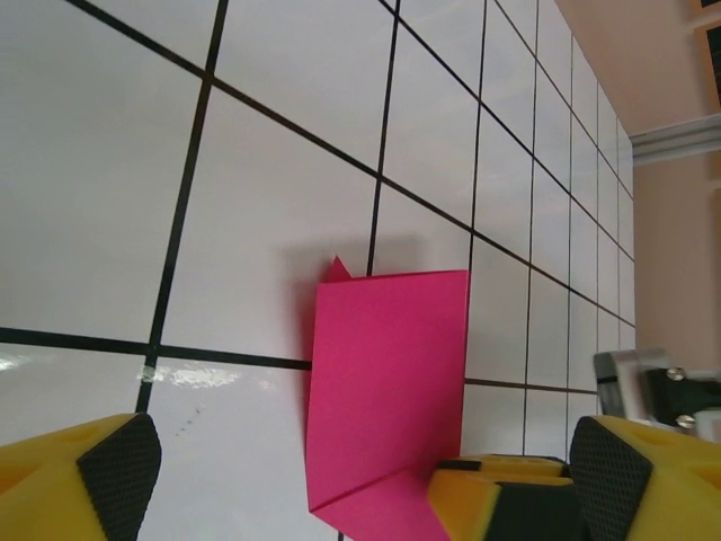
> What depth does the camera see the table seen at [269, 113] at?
approximately 0.185 metres
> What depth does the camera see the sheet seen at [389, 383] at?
approximately 0.204 metres
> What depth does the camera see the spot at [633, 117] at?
approximately 0.694 metres
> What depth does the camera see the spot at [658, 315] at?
approximately 0.699 metres
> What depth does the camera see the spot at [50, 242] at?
approximately 0.125 metres
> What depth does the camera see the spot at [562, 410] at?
approximately 0.416 metres
